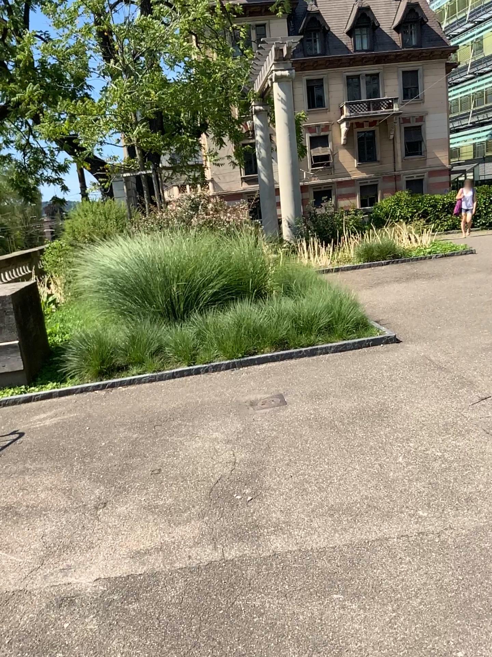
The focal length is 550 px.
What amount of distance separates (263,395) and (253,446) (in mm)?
966

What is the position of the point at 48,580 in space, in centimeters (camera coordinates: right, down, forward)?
(-87, 115, 245)

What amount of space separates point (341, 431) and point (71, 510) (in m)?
1.68

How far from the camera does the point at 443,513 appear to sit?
2.49 m

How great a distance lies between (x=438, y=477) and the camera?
9.16 ft

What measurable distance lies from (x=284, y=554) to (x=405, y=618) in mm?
597

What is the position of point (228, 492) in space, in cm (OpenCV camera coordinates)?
(-9, 92, 296)

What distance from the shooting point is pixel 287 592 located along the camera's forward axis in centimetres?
215

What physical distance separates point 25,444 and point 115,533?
63.7 inches

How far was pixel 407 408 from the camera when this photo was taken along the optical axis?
3742 mm

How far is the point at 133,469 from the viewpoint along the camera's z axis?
3.39 metres

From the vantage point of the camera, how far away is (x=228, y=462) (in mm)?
3320

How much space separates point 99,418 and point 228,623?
2.61 m

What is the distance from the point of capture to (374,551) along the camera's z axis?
2.31 metres

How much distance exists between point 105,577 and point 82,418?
2148 millimetres

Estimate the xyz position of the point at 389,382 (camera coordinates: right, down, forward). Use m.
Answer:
(1.13, 0.48, 4.28)

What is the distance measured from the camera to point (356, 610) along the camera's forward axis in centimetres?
200

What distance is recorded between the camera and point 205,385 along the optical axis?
16.3 feet
